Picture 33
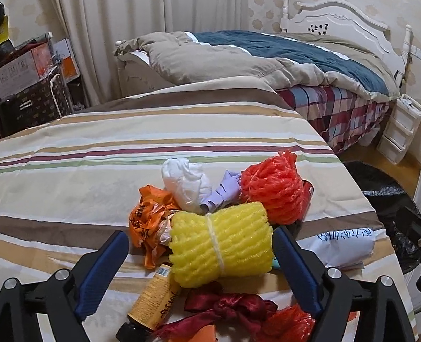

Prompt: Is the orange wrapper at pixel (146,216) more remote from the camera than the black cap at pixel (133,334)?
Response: yes

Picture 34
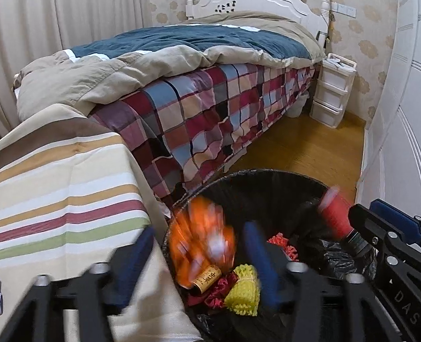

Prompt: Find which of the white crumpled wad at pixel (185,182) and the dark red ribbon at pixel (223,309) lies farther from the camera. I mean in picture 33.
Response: the white crumpled wad

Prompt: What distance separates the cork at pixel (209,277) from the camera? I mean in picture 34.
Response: about 25.3 cm

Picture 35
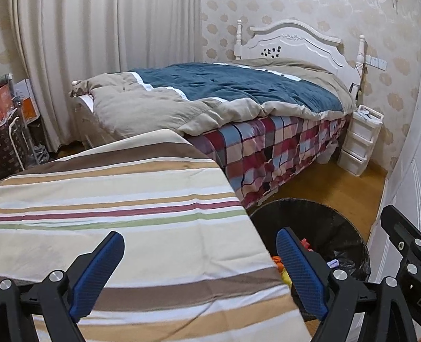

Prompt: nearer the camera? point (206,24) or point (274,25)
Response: point (274,25)

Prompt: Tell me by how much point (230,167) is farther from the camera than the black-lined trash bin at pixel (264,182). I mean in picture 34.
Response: about 80.7 cm

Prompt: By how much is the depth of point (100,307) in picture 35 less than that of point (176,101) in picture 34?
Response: 29.0 cm

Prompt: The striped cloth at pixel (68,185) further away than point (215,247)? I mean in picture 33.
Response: yes

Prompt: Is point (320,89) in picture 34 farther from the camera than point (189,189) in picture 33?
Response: yes

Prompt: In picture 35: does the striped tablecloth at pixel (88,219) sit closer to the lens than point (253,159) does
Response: yes

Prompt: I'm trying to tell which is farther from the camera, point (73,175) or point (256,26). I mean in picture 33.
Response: point (256,26)

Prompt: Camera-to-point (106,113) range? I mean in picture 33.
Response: about 34.6 cm

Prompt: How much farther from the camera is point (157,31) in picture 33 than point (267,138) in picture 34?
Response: 22.9 cm

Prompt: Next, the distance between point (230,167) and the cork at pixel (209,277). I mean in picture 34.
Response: about 87.6 cm

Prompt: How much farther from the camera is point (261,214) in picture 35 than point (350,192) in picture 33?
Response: 18.6 cm

